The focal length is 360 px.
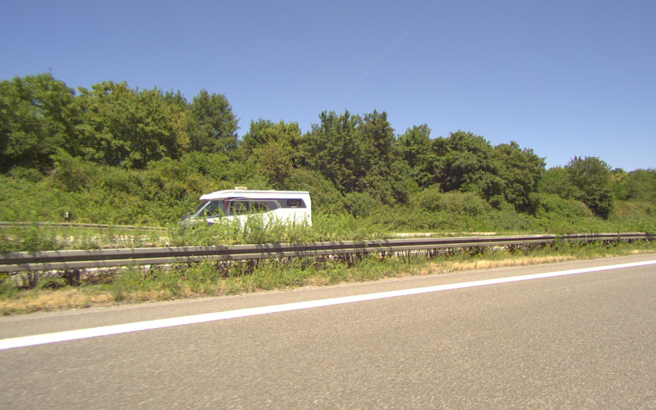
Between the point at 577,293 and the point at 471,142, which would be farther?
the point at 471,142

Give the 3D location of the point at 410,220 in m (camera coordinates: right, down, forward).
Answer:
(8.85, 1.57, 39.55)

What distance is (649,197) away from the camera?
263 ft

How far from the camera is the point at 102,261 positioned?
6.32 metres

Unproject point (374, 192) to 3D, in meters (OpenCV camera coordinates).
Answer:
(5.04, -1.35, 40.06)

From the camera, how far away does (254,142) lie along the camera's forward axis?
163 feet

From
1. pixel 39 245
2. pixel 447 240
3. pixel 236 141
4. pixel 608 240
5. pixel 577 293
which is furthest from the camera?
pixel 236 141

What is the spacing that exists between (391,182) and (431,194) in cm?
523

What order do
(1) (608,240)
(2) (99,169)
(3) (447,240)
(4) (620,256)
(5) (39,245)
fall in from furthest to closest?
(2) (99,169)
(1) (608,240)
(4) (620,256)
(3) (447,240)
(5) (39,245)

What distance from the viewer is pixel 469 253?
11625 mm

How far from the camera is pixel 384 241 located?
31.9 feet

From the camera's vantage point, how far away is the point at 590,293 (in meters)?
6.75

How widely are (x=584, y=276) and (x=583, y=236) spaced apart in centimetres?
808

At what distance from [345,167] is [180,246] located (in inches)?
1273

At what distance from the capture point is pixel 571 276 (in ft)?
28.0

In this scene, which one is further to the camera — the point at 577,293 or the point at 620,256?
the point at 620,256

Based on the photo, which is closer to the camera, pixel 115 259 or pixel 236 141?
pixel 115 259

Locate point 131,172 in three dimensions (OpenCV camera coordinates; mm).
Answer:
(-15201, -2425, 27963)

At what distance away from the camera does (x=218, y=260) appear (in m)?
7.66

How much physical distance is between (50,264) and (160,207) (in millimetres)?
22486

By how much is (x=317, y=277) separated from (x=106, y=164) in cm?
3082

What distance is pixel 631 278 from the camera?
8.48m

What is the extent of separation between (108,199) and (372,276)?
968 inches
